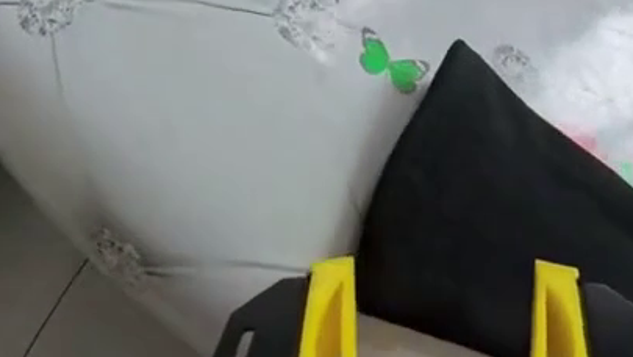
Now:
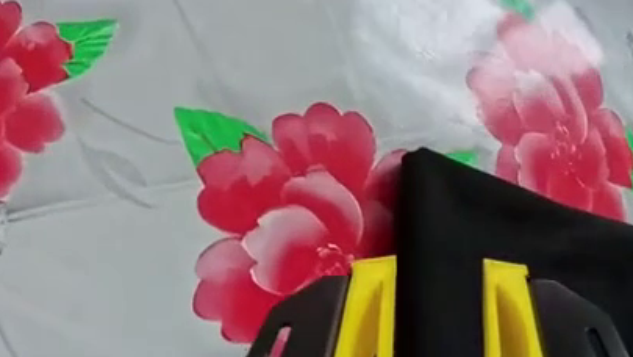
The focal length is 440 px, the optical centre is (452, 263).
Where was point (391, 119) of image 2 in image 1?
out of view
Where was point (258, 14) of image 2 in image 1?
out of view
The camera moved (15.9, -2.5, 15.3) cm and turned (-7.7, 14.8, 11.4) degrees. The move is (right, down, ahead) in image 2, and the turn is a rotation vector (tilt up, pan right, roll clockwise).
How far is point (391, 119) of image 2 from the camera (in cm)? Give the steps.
Match in image 1: out of view, so can't triangulate
Depth ≈ 20.4 cm
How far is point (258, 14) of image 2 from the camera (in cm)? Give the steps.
Match in image 1: out of view, so can't triangulate
Depth ≈ 16.2 cm
